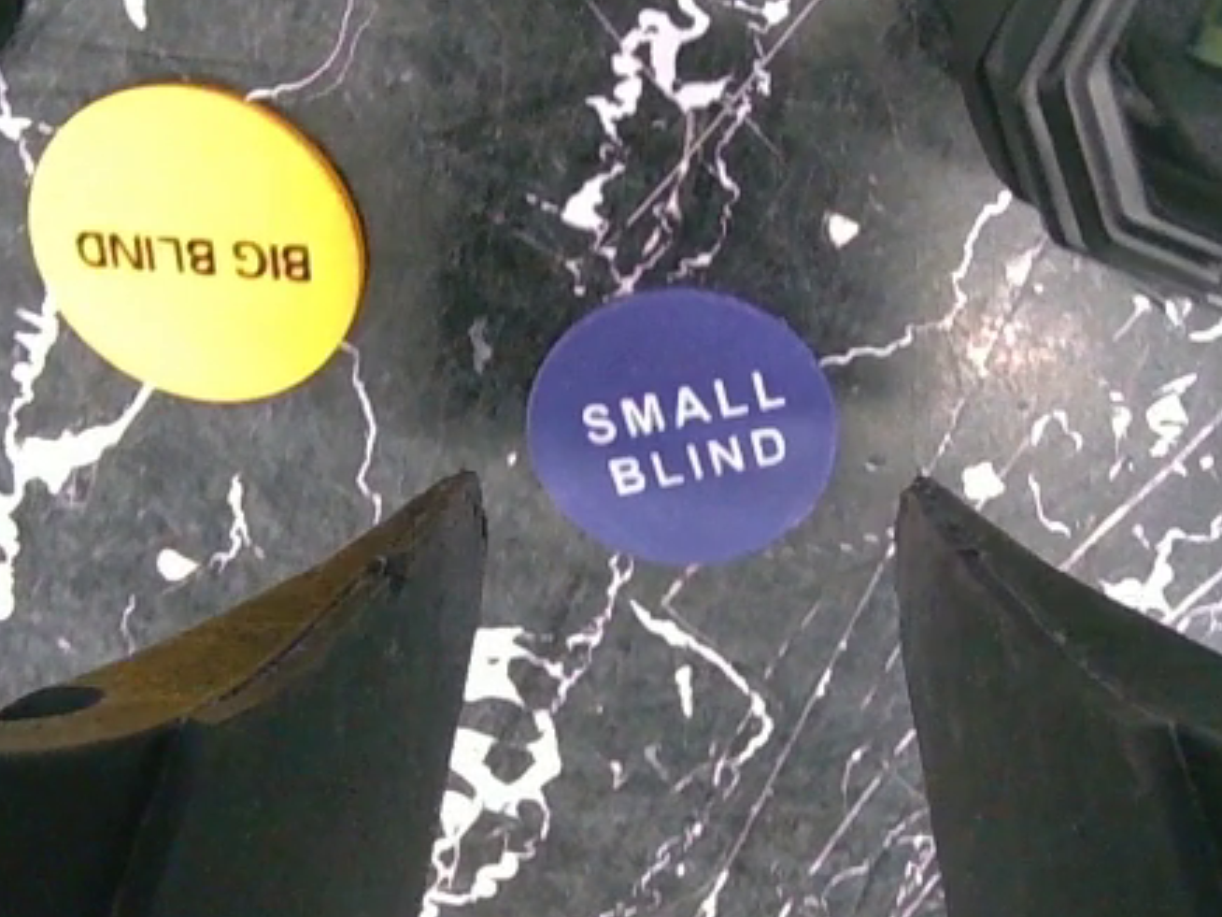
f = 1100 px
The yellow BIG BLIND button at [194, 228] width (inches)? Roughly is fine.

~2 inches.

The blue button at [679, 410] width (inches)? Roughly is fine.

~2 inches.

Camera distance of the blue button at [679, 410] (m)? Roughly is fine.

~0.17 meters.

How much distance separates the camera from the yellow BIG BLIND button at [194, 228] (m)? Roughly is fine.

~0.16 meters.

